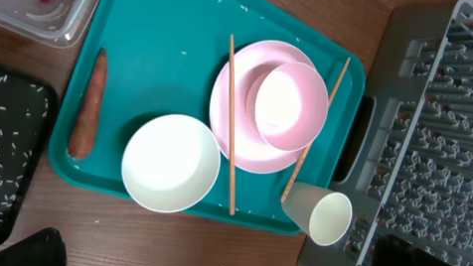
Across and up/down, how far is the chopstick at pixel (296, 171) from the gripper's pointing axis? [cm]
11.3 cm to the right, 19.0 cm down
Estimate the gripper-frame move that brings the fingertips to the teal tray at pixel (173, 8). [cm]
5.7 cm to the left, 3.5 cm up, 35.1 cm forward
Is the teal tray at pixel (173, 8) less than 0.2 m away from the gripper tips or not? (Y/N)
N
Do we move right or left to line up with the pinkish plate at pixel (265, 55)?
right
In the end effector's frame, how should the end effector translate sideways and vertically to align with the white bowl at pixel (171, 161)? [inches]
2.4 in to the left, 5.5 in down
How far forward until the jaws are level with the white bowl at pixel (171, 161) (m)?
~0.279 m
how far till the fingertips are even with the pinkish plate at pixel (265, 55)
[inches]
~14.7 in
